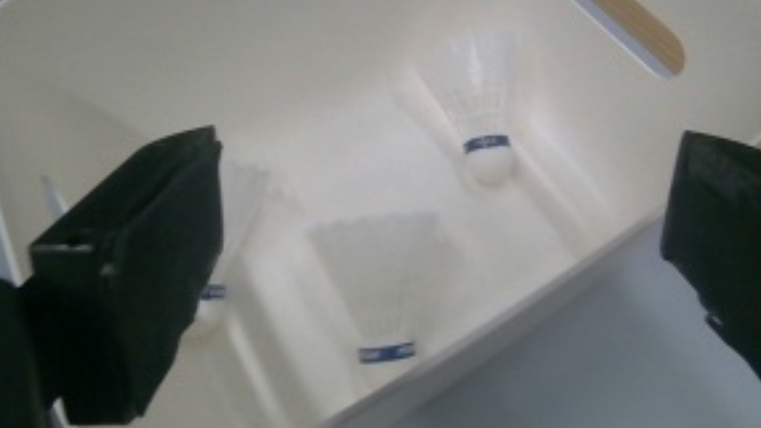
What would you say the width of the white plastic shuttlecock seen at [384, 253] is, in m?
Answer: 0.055 m
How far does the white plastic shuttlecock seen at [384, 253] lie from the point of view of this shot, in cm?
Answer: 30.5 cm
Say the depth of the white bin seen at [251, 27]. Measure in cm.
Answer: 27.7 cm
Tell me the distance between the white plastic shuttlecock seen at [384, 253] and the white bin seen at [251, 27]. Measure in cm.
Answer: 13.4 cm
